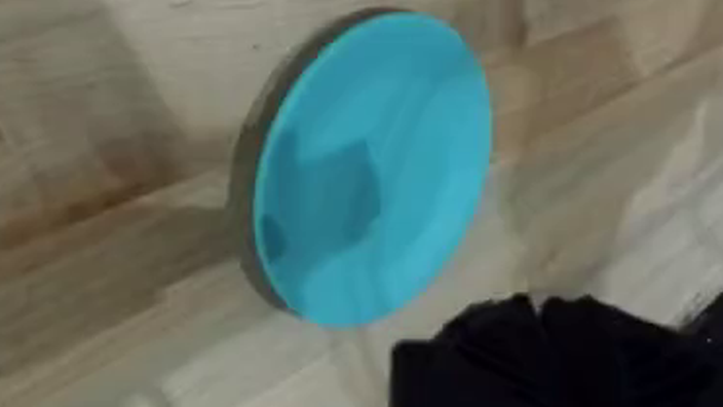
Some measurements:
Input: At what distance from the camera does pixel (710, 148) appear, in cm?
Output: About 48.3 centimetres.
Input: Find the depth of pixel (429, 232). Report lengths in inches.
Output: About 11.3 inches.
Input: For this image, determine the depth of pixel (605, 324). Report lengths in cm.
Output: About 17.2 centimetres.
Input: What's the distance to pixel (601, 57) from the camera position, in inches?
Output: About 13.7 inches.
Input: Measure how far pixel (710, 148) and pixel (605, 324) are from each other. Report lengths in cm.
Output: About 36.4 centimetres.
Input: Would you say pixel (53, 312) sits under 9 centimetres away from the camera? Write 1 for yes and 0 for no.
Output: 0
